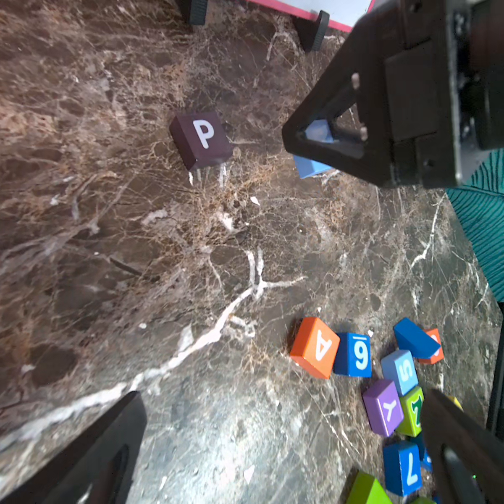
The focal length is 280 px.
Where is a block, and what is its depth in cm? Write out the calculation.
Location: (315, 347)
Edges: (295, 340), (336, 354)
Span in pixels = sqrt((336 - 295)^2 + (354 - 340)^2) = 43 px
Physical span: about 3.3 cm
Depth = focal length * physical span / span in pixels = 280 * 3.3 / 43 = 21.5 cm
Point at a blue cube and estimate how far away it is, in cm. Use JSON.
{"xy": [399, 363], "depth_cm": 25.3}
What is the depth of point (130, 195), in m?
0.159
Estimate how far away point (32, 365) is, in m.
0.119
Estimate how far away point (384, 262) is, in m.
0.302
